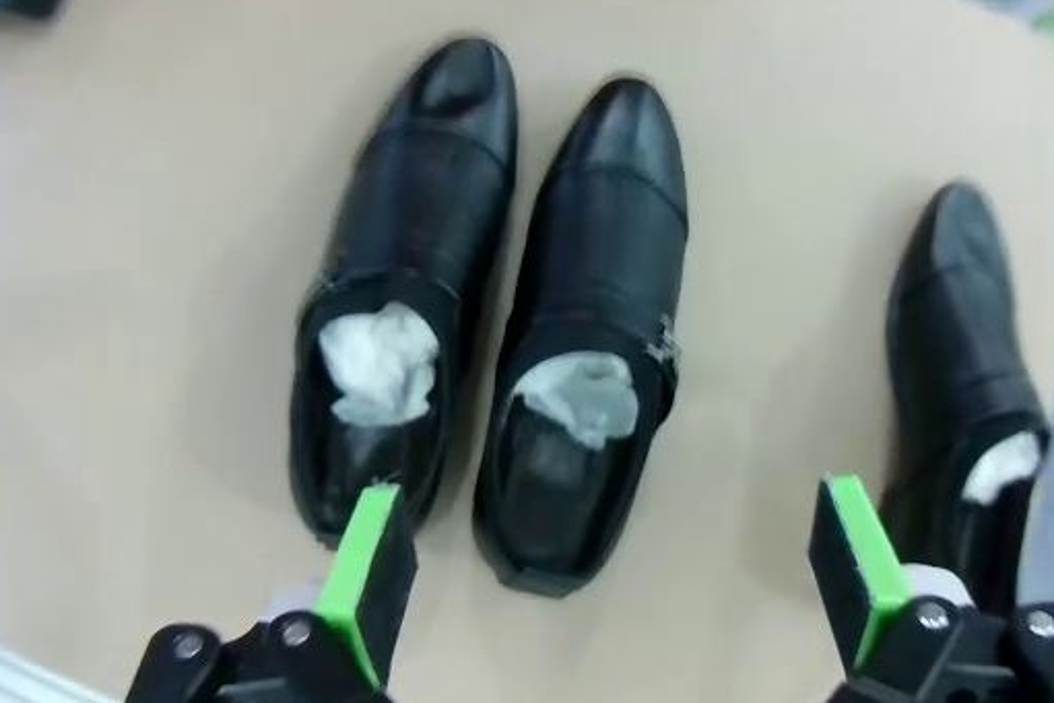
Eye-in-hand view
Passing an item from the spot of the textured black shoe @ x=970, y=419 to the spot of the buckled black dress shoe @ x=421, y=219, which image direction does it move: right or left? left
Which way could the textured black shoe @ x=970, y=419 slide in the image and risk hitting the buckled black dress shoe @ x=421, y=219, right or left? left
